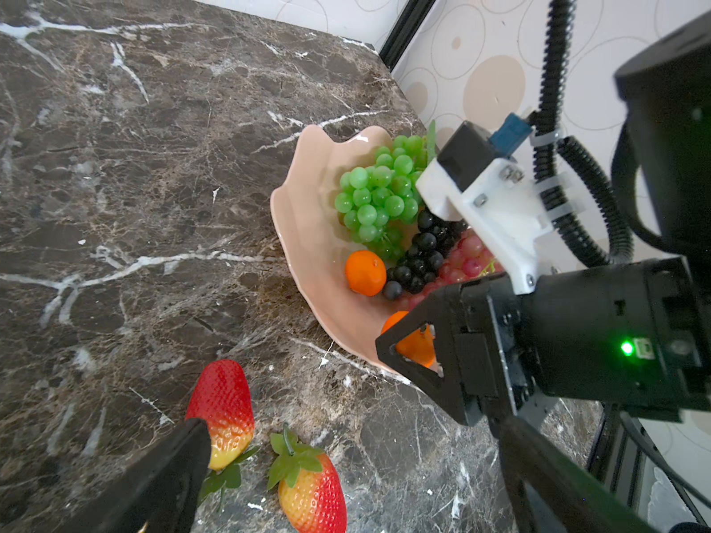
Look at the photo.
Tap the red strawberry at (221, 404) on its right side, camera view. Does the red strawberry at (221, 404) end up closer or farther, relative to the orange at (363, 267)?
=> farther
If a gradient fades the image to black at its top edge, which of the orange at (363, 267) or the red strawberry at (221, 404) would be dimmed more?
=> the orange
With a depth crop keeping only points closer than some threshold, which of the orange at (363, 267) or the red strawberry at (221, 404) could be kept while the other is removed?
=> the red strawberry
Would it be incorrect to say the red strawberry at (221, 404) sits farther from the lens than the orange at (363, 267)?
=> yes
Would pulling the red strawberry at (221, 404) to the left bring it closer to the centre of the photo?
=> no
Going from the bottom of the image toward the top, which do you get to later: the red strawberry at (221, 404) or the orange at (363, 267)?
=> the orange
